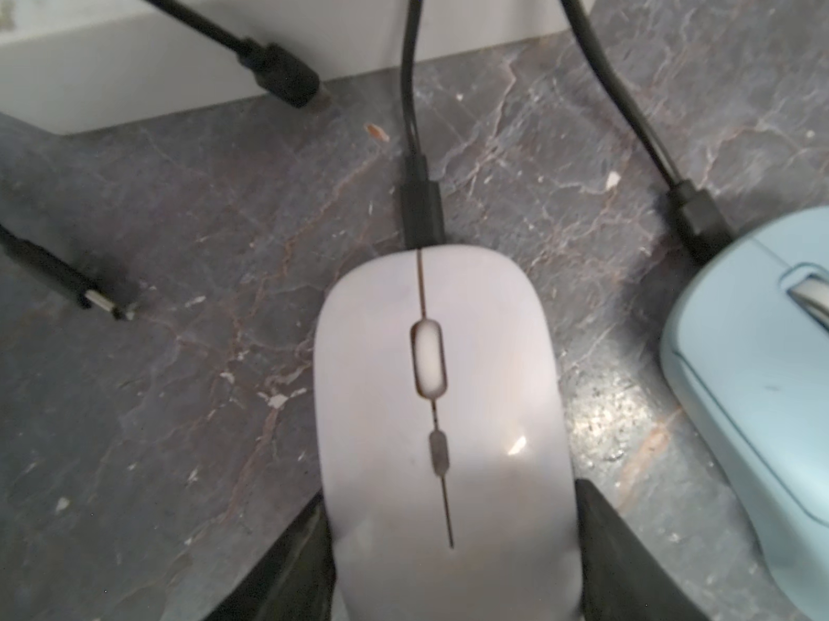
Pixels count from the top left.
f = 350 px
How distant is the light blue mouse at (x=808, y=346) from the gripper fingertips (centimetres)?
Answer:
8.7 cm.
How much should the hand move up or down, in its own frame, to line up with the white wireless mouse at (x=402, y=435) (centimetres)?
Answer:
3.2 cm up.
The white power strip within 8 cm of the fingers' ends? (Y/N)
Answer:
N.
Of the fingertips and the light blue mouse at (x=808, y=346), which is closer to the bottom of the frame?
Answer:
The fingertips.
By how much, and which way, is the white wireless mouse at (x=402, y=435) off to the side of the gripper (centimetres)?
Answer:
1.1 cm left.
